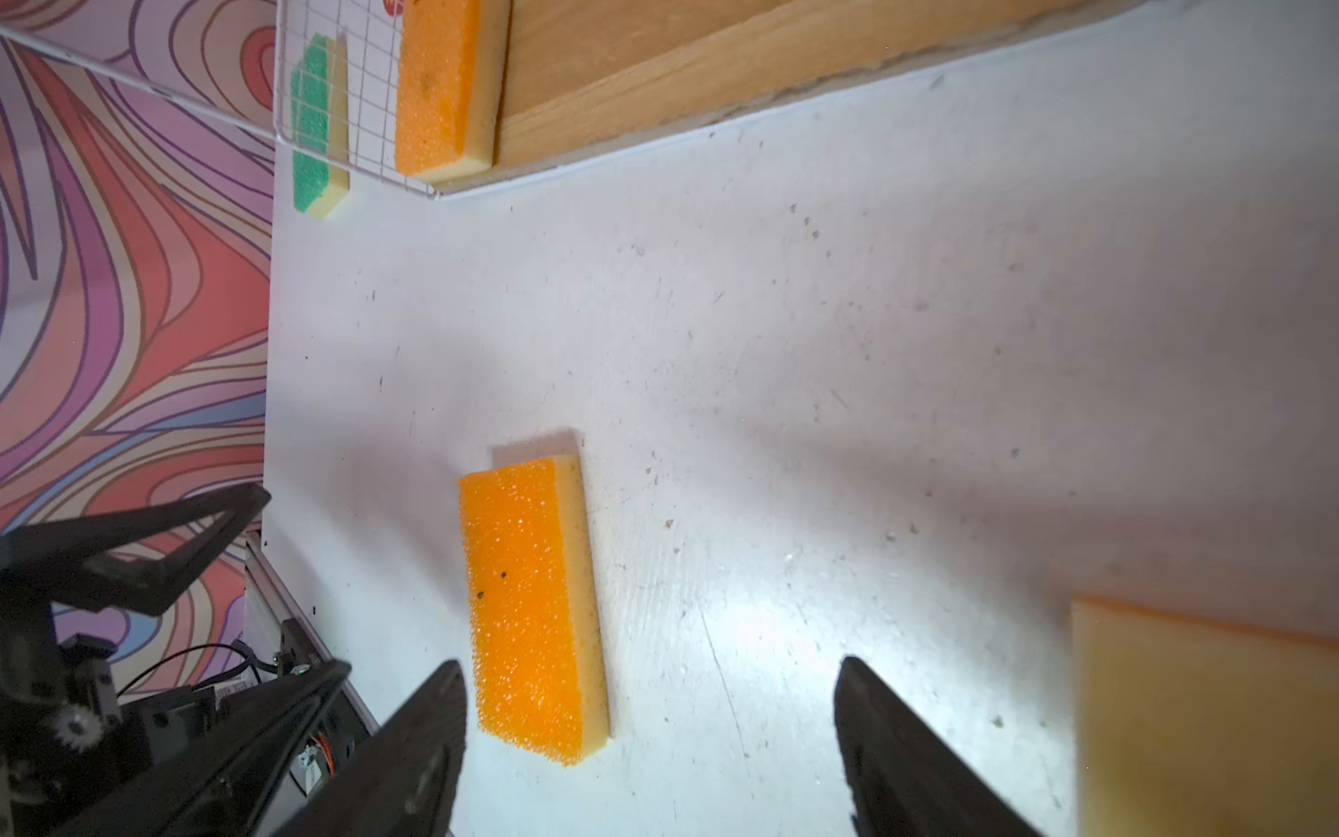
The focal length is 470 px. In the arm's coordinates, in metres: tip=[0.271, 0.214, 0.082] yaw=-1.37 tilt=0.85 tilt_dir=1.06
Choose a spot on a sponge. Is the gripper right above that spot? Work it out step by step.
Sponge: pixel (541, 699)
Going straight down, the gripper lands at: (780, 595)
Gap right in the picture ≈ -0.098 m
Gap up in the picture ≈ -0.056 m
Picture right, in the arm's axes = (cos(yaw), sin(yaw)) = (cos(-1.37), sin(-1.37)) = (0.199, -0.980)
Picture up, in the arm's axes = (-sin(yaw), cos(yaw)) = (0.980, 0.199)
Move = gap right · picture right + gap up · picture up = -0.098 · (0.199, -0.980) + (-0.056) · (0.980, 0.199) = (-0.074, 0.085) m
Goal = tip + move = (0.271, 0.214) + (-0.074, 0.085) = (0.197, 0.299) m
Length of the move = √((-0.074)² + 0.085²) = 0.113 m
Lined up (within 0.02 m)? 0.113 ≥ 0.02, so no
